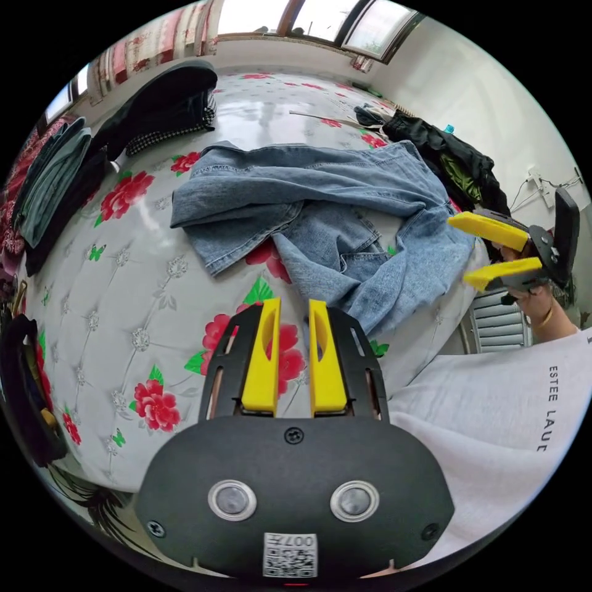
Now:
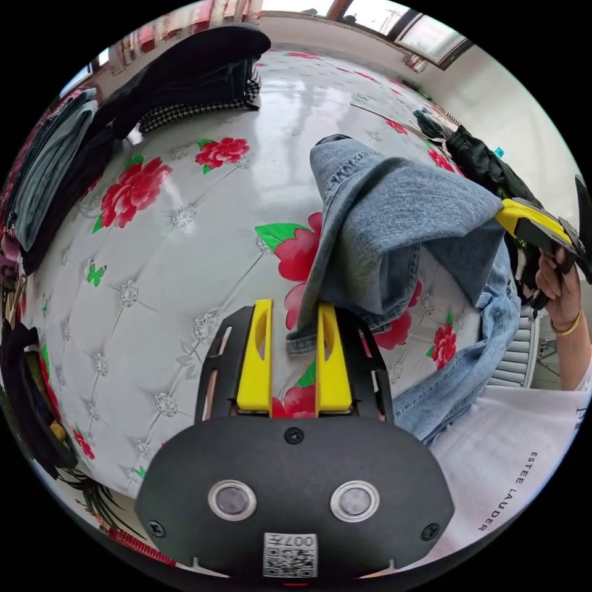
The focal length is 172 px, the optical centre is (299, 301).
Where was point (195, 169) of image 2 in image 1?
[170, 175]
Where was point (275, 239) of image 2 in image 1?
hidden
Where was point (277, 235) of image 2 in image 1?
hidden
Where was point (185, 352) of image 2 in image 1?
[160, 288]
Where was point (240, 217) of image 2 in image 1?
hidden
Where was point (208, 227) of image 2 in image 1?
hidden
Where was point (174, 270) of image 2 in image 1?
[157, 236]
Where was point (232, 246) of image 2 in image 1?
hidden
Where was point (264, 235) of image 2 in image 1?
hidden
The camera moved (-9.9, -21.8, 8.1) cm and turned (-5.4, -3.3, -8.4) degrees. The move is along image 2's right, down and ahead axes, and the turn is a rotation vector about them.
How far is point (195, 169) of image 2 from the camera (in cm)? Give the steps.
In image 1: (170, 175)
Lens distortion: too large to triangulate
Depth by eye ≈ 32.0 cm
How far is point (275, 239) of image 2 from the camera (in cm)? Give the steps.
In image 1: hidden, so can't triangulate
Depth by eye ≈ 33.9 cm
